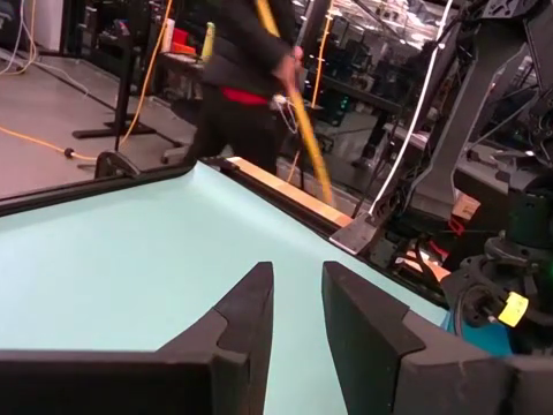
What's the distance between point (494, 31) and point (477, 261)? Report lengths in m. That's roughly 0.296 m.
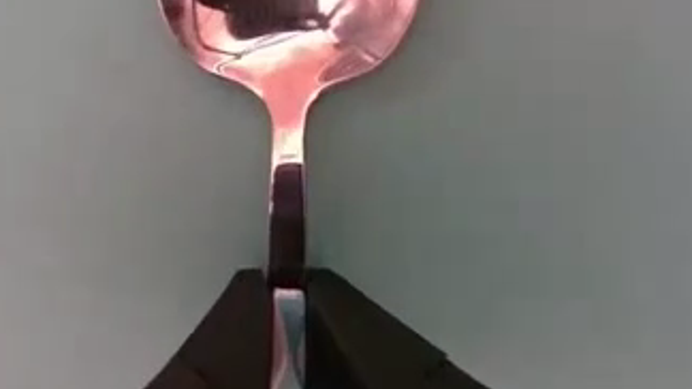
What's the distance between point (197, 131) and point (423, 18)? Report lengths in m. That's roughly 0.040 m.
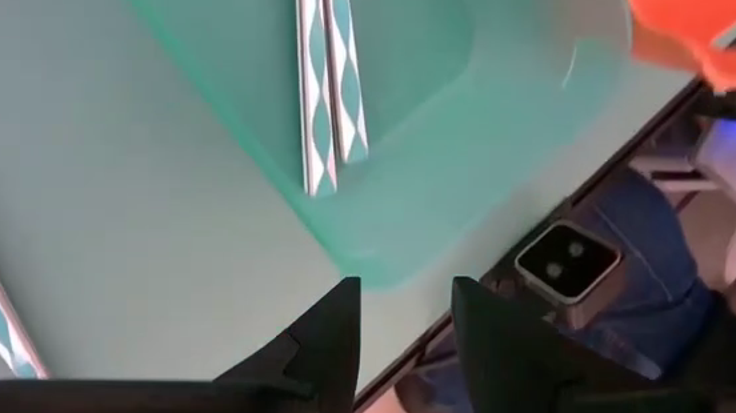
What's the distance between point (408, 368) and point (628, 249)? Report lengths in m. That's roughly 0.350 m.
